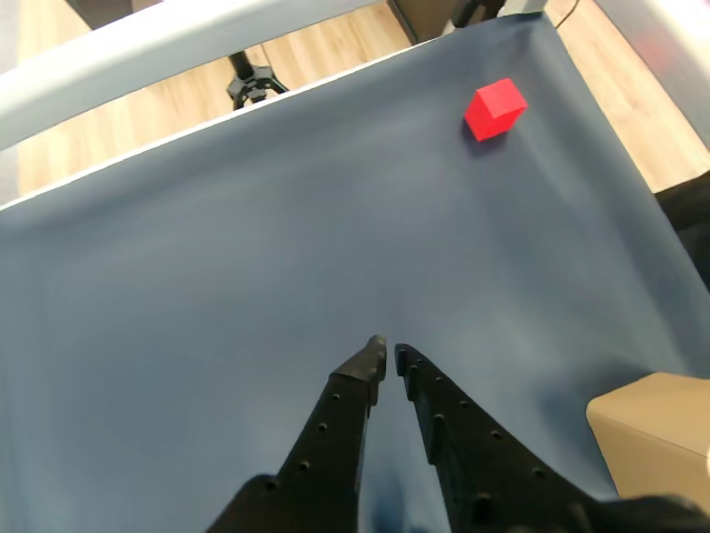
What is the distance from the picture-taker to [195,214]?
0.233 meters

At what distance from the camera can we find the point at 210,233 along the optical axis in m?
0.230

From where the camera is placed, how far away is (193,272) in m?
0.225

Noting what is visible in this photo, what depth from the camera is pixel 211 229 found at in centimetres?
23.0

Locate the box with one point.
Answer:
(657, 439)

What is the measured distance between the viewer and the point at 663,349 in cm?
20.7

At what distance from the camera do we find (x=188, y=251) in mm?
228

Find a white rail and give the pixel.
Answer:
(166, 57)

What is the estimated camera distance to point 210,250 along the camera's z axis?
22.8 centimetres

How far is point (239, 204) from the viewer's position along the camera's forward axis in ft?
0.766

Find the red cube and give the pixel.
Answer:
[494, 108]
